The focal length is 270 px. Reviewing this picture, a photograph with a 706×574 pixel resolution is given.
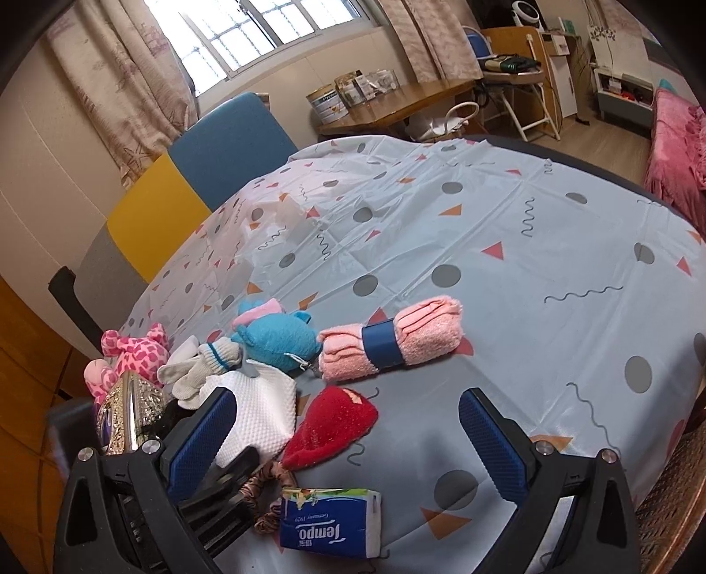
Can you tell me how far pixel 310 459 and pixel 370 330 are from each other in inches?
4.47

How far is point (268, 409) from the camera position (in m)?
0.235

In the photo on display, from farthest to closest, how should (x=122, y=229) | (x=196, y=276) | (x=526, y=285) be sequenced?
(x=122, y=229)
(x=196, y=276)
(x=526, y=285)

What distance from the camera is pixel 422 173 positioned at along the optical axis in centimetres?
39.4

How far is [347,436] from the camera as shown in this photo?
185 millimetres

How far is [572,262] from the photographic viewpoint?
191mm

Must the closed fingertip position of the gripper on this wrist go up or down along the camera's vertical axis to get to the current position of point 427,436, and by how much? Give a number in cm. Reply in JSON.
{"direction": "down", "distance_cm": 5.8}

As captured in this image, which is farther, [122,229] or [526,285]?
[122,229]

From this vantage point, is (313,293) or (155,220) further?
(155,220)

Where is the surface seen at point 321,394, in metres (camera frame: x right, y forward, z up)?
(-0.020, 0.210, -0.069)

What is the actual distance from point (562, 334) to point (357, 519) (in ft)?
0.672

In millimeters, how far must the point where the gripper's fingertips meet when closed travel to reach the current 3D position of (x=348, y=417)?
73

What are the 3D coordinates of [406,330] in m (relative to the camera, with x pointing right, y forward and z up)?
(0.045, 0.200, -0.016)

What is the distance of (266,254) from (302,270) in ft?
0.315

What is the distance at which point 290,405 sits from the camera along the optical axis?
236mm

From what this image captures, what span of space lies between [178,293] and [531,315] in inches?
28.59

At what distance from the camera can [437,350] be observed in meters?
0.195

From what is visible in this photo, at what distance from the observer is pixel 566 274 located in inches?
7.48

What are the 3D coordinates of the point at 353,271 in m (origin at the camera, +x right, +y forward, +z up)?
(0.008, 0.334, 0.046)

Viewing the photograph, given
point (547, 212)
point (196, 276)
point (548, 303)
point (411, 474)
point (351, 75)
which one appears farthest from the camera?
point (351, 75)

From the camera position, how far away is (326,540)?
0.436ft

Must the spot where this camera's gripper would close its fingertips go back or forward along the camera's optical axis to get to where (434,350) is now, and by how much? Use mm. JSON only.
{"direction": "forward", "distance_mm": 67}

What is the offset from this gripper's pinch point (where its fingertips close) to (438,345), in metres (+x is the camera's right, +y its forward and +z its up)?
(0.066, 0.061, 0.010)

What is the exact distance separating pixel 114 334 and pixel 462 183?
61.2 cm

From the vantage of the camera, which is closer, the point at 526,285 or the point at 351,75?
the point at 526,285

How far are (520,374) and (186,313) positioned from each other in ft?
1.991

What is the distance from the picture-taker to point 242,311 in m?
0.335
